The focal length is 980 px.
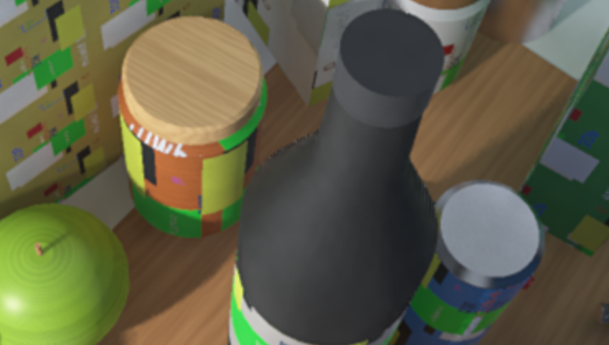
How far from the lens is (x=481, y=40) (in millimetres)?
652

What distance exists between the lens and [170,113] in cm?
46.3

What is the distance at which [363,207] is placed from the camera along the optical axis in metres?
0.326

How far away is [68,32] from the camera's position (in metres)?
0.449

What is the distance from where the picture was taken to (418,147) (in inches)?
24.01

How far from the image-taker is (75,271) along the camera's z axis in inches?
18.88

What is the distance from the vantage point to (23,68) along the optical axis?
0.444 metres

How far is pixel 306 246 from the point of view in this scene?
343 mm
